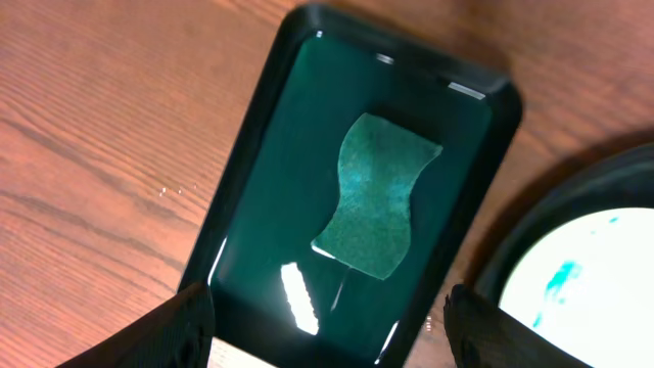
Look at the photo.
Q1. Would lining up on the rectangular tray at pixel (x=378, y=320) mean heading right?
a. No b. Yes
A1. b.

Q2. Do I correct left or right to get aligned with the green sponge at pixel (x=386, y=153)?
a. right b. left
A2. a.

Q3. If the hand keeps moving straight where it points, how far until the fingertips are level with the green sponge?
a. 10 cm b. 16 cm
A3. b.

Q4. Lateral shift needed to align the end effector with the white plate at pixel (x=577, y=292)?
a. left: 20 cm b. right: 20 cm
A4. b.

Q5. in gripper frame, up/down to the rectangular tray?
a. down: 16 cm b. up: 16 cm
A5. a.

